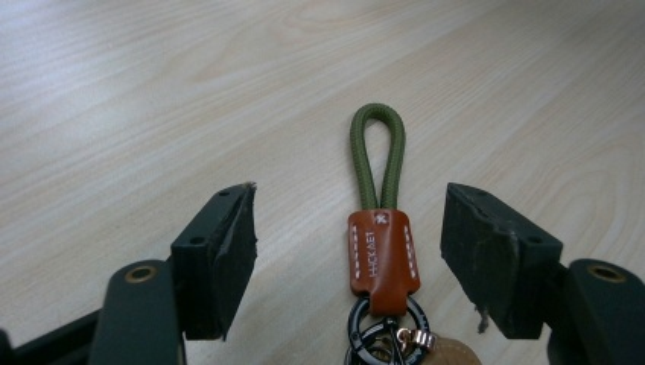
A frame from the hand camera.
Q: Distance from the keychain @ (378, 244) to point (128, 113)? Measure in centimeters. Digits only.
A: 13.3
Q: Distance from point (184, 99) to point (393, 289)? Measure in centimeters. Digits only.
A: 13.5
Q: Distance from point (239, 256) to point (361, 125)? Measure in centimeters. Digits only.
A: 10.2
